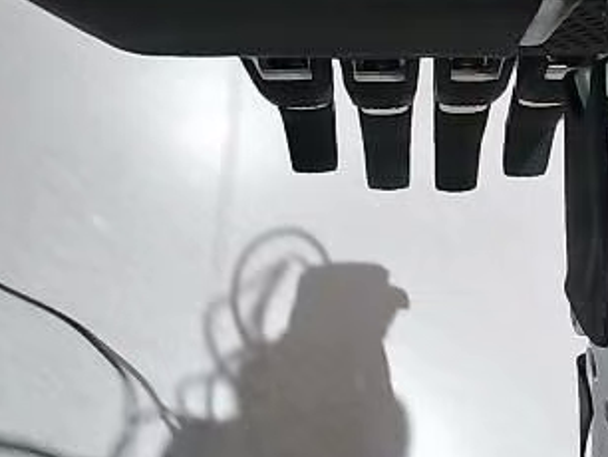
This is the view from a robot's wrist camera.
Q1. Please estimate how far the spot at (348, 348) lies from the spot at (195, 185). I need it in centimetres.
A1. 21.0

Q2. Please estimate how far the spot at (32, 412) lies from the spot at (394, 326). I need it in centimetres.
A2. 30.5

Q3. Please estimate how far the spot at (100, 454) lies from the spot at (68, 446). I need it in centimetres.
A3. 2.6

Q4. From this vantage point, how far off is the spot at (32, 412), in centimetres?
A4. 58.0

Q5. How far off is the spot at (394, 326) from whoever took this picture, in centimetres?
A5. 58.4

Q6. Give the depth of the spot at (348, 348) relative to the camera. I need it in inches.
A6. 22.8

